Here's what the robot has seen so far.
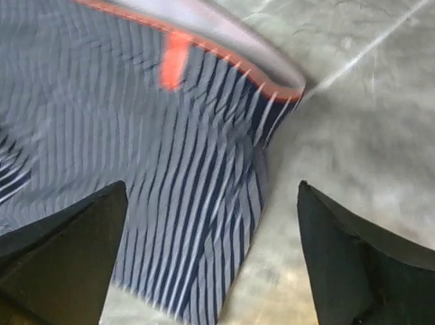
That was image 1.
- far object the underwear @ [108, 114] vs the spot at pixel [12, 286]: the underwear @ [108, 114]
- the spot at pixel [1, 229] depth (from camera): 30.2 centimeters
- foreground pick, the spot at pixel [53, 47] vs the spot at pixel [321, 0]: the spot at pixel [321, 0]
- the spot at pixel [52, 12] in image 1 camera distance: 19.3 centimeters
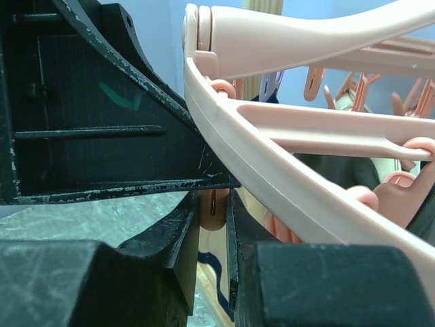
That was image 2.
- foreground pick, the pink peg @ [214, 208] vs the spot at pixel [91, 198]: the spot at pixel [91, 198]
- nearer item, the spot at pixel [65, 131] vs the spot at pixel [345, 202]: the spot at pixel [345, 202]
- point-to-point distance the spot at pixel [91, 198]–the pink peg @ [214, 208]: 5.6 centimeters
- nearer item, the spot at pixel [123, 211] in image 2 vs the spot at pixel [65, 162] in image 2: the spot at pixel [65, 162] in image 2
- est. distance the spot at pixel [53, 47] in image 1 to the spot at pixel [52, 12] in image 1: 2.0 centimeters
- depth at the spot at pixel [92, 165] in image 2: 10.3 centimeters
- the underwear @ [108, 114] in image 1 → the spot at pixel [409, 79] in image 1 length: 16.3 centimeters
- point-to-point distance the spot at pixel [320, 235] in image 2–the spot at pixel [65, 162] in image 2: 9.4 centimeters
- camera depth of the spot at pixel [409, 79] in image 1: 15.2 centimeters
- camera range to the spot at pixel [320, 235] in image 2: 6.9 centimeters
